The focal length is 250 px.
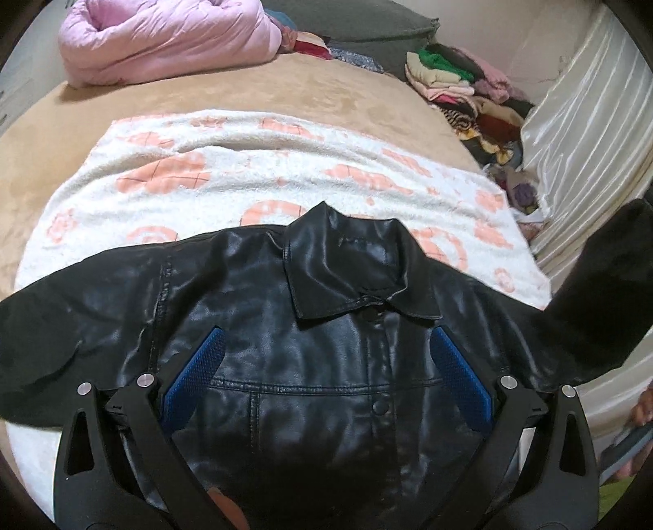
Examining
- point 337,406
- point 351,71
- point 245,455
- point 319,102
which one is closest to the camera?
point 245,455

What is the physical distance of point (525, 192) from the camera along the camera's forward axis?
3.805ft

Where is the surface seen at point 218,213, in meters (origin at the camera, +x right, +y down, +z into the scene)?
(-0.135, -0.060, 0.292)

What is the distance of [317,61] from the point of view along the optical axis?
100.1 centimetres

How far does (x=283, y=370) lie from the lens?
208 millimetres

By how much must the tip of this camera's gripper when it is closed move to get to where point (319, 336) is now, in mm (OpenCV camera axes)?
(-6, 39, 107)

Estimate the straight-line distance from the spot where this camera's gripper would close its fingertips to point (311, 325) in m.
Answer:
0.115

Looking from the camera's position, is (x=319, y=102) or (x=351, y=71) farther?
(x=351, y=71)

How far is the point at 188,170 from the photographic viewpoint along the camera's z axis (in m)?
0.304

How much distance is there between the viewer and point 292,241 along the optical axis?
269mm

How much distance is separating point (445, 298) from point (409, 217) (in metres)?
0.161

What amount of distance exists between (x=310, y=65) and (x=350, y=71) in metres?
0.256

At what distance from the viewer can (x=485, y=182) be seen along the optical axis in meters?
0.626

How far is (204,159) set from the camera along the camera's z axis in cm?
32.1

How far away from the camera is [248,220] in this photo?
0.985ft

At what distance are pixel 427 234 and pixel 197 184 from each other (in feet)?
1.200

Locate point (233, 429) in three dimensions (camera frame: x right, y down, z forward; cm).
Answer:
(-7.7, 14.0, 16.3)

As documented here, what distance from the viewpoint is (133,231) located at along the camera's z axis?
0.233 metres

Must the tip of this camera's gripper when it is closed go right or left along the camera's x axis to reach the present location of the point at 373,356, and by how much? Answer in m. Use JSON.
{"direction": "right", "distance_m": 0.048}

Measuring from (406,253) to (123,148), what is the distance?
45.6cm

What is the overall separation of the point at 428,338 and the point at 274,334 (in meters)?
0.178

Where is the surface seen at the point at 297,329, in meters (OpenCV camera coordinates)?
(-0.028, 0.066, 0.234)

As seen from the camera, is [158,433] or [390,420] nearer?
[158,433]

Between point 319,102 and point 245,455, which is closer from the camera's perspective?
point 245,455

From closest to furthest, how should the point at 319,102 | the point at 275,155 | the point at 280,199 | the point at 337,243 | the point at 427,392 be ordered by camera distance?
1. the point at 427,392
2. the point at 337,243
3. the point at 280,199
4. the point at 275,155
5. the point at 319,102

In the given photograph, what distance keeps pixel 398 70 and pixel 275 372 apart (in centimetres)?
198.4

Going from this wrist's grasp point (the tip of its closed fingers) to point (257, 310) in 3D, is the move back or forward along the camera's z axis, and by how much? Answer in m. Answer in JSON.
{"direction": "forward", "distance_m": 0.098}
